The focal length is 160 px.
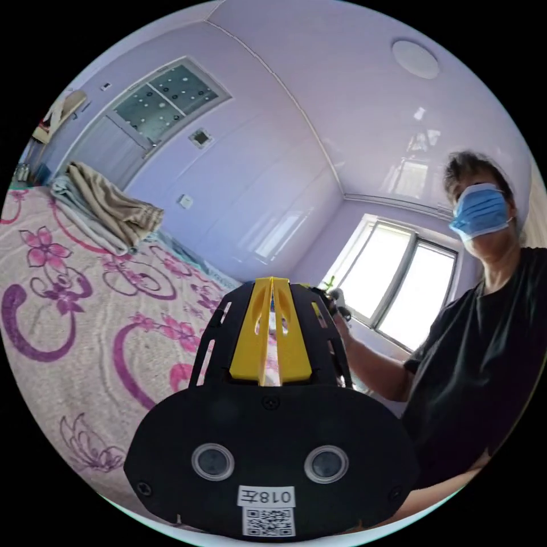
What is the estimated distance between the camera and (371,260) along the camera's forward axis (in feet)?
9.291

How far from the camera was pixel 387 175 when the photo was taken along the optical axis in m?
2.422

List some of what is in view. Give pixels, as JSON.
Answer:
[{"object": "window", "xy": [400, 284]}, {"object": "crumpled tan-yellow garment", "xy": [116, 207]}, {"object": "black shirt", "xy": [478, 365]}, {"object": "bedspread", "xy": [86, 318]}]

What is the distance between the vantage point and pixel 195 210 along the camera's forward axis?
2.020 metres

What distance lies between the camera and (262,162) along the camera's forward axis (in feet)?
7.444

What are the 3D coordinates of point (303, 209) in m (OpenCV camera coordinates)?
(0.596, -1.435, 3.165)

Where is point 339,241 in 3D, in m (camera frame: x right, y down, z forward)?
(1.441, -0.809, 3.343)

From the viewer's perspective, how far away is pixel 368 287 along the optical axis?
2.651m

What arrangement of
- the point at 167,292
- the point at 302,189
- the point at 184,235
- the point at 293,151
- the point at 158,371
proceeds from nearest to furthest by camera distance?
the point at 158,371
the point at 167,292
the point at 184,235
the point at 293,151
the point at 302,189

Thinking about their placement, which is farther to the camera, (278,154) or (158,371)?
(278,154)

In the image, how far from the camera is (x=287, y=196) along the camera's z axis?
2820 millimetres

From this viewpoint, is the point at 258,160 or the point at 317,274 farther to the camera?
the point at 317,274

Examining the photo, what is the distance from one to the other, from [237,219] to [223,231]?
31.1 centimetres

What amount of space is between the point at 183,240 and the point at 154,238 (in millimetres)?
922

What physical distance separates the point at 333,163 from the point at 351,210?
4.104ft

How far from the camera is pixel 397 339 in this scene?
204.9cm

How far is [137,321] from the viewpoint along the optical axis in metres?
0.337

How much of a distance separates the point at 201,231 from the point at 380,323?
3.269 metres
